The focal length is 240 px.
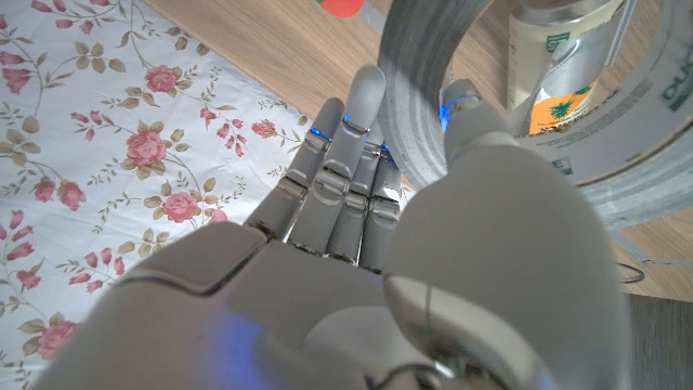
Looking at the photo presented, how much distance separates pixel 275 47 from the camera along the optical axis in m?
0.328

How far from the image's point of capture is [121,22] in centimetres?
38.4

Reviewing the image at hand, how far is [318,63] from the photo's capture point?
32.7cm

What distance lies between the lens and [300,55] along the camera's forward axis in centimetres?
32.7

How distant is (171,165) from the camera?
0.391 metres

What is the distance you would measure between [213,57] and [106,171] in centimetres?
24.6

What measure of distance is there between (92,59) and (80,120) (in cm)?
9.1

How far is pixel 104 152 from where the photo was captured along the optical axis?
35.7 cm

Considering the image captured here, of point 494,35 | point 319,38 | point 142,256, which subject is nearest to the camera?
point 494,35

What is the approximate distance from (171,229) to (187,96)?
0.687ft

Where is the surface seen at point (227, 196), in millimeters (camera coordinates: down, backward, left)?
(-7, -419, 199)

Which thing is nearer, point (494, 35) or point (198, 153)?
point (494, 35)

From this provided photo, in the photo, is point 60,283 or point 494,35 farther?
point 60,283

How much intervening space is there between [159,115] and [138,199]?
13.1cm

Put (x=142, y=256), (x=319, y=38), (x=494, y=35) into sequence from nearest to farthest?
(x=494, y=35), (x=319, y=38), (x=142, y=256)

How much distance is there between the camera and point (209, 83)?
1.414 ft

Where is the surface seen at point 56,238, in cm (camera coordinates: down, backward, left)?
(4.7, -32.2, 38.3)

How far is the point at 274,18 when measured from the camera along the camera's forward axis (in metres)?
0.293

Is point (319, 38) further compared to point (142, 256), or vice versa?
point (142, 256)

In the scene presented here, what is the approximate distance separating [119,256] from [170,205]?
0.296 ft

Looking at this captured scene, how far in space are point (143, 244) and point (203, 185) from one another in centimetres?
11.4

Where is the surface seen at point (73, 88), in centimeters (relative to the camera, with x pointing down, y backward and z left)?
(-15.2, -35.0, 39.2)

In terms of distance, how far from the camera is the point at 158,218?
373 millimetres
